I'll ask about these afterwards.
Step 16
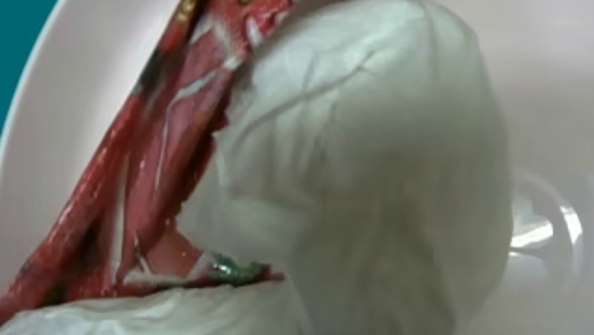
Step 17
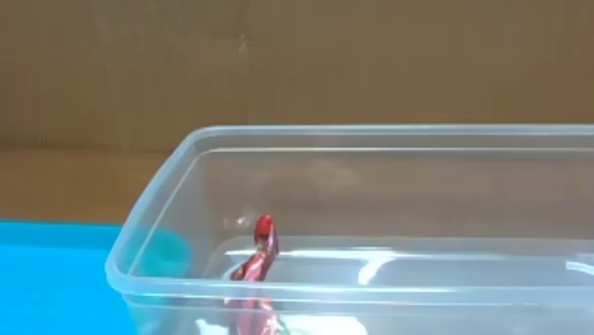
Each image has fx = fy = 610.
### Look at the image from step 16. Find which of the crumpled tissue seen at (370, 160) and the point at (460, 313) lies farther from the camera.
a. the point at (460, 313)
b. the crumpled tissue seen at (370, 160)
a.

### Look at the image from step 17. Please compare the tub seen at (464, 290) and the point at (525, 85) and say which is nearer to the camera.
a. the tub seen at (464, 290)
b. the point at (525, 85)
a.

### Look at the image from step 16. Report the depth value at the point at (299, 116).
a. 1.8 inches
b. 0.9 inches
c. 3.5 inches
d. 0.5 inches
c.

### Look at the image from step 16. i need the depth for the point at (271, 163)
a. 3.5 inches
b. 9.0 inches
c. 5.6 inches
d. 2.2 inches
a.

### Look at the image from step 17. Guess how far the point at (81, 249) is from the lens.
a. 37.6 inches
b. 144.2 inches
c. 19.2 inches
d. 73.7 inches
c.

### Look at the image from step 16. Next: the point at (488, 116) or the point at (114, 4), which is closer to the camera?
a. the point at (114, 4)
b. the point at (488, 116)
b.

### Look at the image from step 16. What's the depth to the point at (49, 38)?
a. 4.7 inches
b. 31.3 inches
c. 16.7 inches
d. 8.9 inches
a.

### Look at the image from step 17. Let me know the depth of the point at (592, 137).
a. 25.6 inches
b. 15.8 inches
b.

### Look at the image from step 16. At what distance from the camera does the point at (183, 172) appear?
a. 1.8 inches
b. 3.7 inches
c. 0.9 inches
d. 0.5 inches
b.

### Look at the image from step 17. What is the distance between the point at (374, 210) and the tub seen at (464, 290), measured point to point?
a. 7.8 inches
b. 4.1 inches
a.

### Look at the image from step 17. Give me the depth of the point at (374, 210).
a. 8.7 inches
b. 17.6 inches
b.

